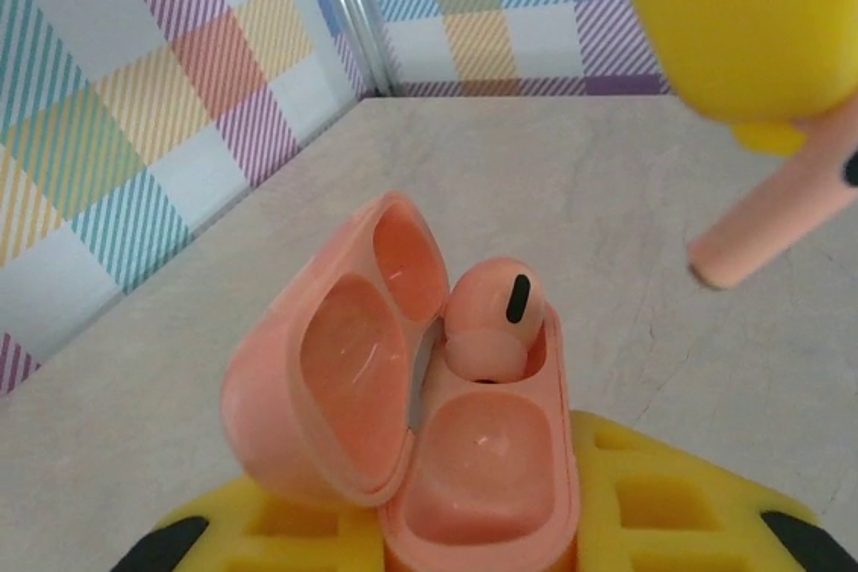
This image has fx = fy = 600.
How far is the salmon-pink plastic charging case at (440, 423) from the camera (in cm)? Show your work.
True size ≈ 3.9 cm
Edges: (279, 297), (575, 528)
Size in the image = √((575 − 279)² + (528 − 297)²) = 375 px
Distance from the camera = focal length × true size / size in the image = 600 × 3.9 / 375 = 6.2 cm
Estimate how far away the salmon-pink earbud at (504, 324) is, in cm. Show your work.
True size ≈ 1.4 cm
Edges: (448, 304), (536, 336)
Size in the image = √((536 − 448)² + (336 − 304)²) = 94 px
Distance from the camera = focal length × true size / size in the image = 600 × 1.4 / 94 = 8.9 cm
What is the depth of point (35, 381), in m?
0.472
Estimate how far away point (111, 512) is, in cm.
35.0
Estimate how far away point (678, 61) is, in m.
0.057
